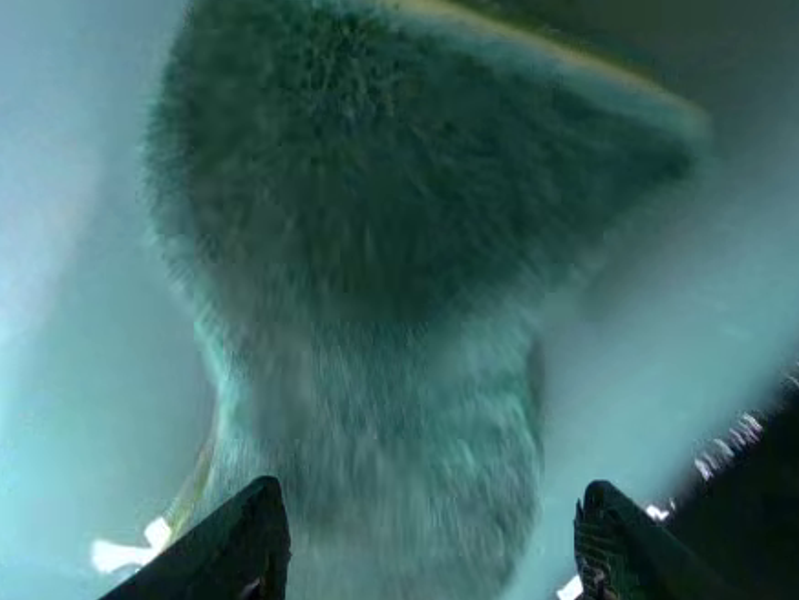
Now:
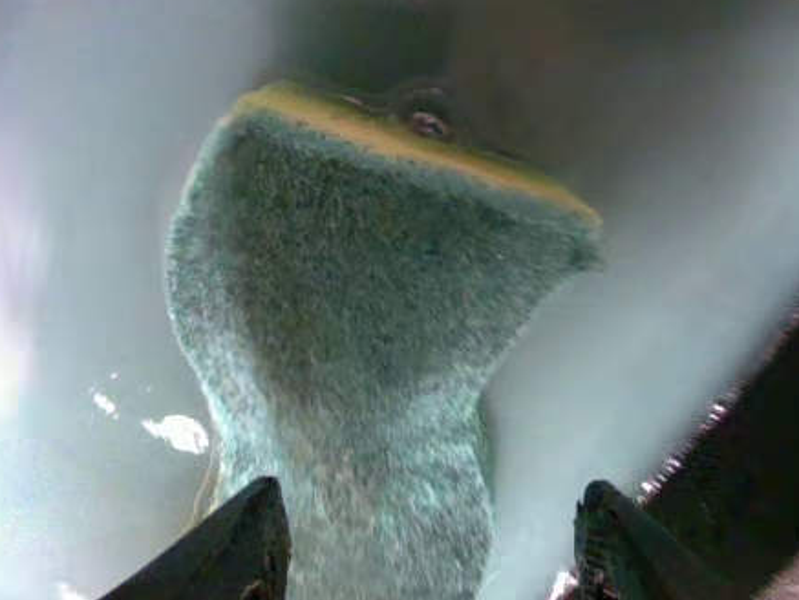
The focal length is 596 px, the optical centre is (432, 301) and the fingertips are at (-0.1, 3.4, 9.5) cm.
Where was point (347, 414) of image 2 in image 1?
[370, 363]
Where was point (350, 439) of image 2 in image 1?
[372, 394]
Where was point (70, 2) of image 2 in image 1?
out of view
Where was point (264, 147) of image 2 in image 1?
out of view
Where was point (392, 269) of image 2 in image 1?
[430, 175]
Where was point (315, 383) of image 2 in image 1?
[331, 324]
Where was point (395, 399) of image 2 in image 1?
[430, 344]
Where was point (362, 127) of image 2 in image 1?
out of view
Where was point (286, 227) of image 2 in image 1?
[288, 116]
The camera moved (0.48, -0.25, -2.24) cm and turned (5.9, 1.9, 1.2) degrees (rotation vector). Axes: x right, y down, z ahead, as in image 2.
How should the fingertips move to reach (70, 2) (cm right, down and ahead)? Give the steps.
In image 1: out of view, so can't triangulate
Estimated depth ~ 9.9 cm
Right of the camera = (x - centre x) * depth / focal length = (70 - 432) * 9.9 / 596 = -6.0 cm
Down from the camera = (y - centre y) * depth / focal length = (2 - 301) * 9.9 / 596 = -5.0 cm
From the fingertips = (right, down, depth) - fingertips = (-6.0, -5.0, 9.9) - (-0.1, 3.4, 9.5) = (-5.9, -8.4, 0.4) cm
If I closed now, would that point be between the fingertips? no
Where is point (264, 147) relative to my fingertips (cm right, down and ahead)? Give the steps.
In image 1: out of view, so can't triangulate
Estimated depth ~ 9.1 cm
Right of the camera = (x - centre x) * depth / focal length = (264 - 432) * 9.1 / 596 = -2.6 cm
Down from the camera = (y - centre y) * depth / focal length = (147 - 301) * 9.1 / 596 = -2.4 cm
From the fingertips = (right, down, depth) - fingertips = (-2.6, -2.4, 9.1) - (-0.1, 3.4, 9.5) = (-2.5, -5.8, -0.4) cm
If I closed now, would that point be between the fingertips? no
